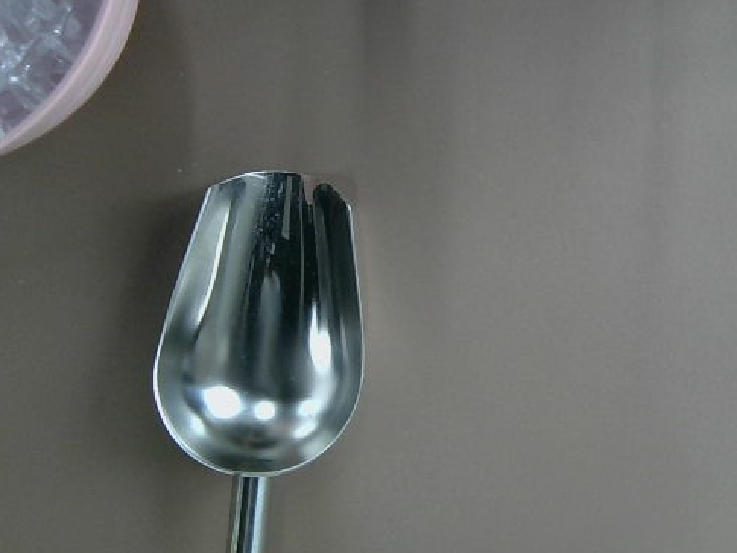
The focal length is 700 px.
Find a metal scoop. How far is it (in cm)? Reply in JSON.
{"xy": [259, 359], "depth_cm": 34.1}
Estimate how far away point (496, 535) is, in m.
0.398
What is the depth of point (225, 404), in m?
0.337
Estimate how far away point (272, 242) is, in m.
0.346
